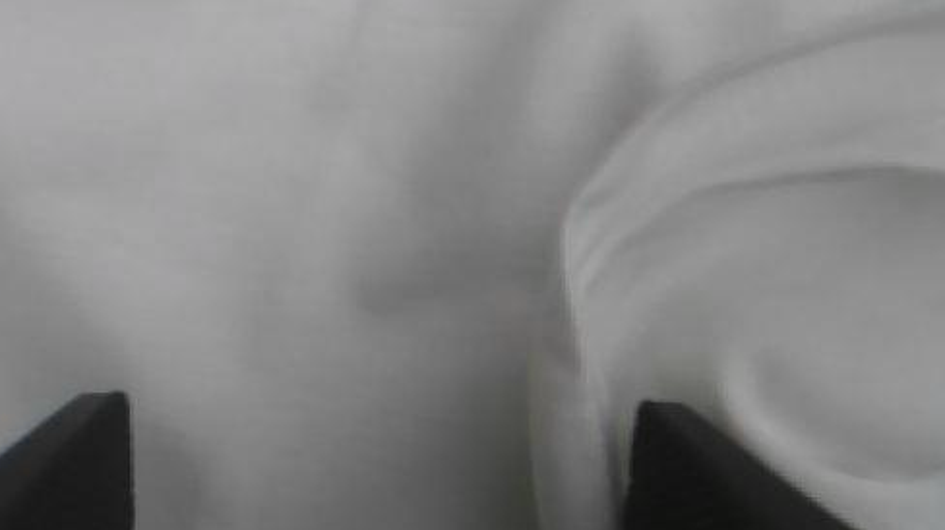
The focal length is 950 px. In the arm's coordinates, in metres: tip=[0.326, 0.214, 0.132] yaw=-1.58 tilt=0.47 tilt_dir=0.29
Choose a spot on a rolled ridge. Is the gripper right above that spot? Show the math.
Rolled ridge: pixel (581, 453)
Spot straight below the gripper: (412, 422)
Gap right in the picture: about 0.027 m
Gap up in the picture: about -0.001 m
Picture right, in the arm's axes = (cos(yaw), sin(yaw)) = (cos(-1.58), sin(-1.58)) = (-0.009, -1.000)
Picture up, in the arm's axes = (-sin(yaw), cos(yaw)) = (1.000, -0.009)
Move = gap right * picture right + gap up * picture up = 0.027 * (-0.009, -1.000) + (-0.001) * (1.000, -0.009) = (-0.001, -0.027) m
New position = tip + move = (0.326, 0.214) + (-0.001, -0.027) = (0.325, 0.187) m
Distance to move = sqrt((-0.001)^2 + (-0.027)^2) = 0.027 m
Lined up (within 0.02 m)? 0.027 >= 0.02, so no
